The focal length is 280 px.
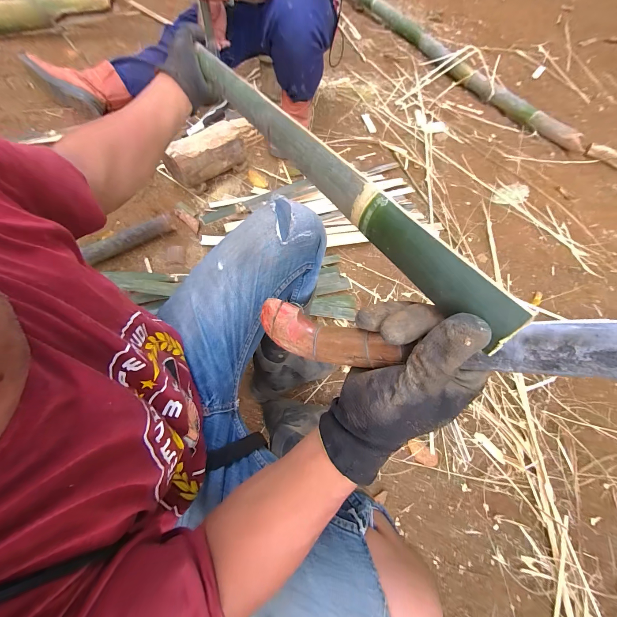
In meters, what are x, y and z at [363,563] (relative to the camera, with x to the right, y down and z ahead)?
(0.055, 0.255, 0.280)

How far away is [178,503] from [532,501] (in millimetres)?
803

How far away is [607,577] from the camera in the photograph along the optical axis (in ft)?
2.022

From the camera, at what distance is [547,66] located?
5.244ft

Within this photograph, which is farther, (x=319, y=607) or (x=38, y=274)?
(x=319, y=607)

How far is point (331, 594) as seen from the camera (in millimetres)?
269

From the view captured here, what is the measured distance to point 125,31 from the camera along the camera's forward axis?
152.6 cm

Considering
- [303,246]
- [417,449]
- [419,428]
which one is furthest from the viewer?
[417,449]

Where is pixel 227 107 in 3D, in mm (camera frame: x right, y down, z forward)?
(-339, -844, 1180)

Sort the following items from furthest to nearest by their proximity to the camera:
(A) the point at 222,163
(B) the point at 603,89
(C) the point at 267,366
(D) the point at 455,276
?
(B) the point at 603,89 > (A) the point at 222,163 > (C) the point at 267,366 > (D) the point at 455,276

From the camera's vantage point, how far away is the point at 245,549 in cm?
22.5

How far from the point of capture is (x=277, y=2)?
73.2 centimetres

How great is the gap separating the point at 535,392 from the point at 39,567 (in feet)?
3.302

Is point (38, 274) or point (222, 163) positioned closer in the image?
point (38, 274)

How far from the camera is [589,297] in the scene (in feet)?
3.087

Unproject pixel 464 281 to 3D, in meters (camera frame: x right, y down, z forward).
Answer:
(0.088, -0.015, 0.158)

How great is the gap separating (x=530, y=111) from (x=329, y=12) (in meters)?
1.073

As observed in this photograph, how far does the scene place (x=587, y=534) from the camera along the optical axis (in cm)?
65.3

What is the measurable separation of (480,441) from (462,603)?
12.92 inches

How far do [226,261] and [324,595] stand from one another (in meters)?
0.399

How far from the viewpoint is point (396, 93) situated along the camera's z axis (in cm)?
140.7

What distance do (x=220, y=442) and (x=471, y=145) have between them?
1.546 meters

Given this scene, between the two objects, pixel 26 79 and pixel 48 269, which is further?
pixel 26 79
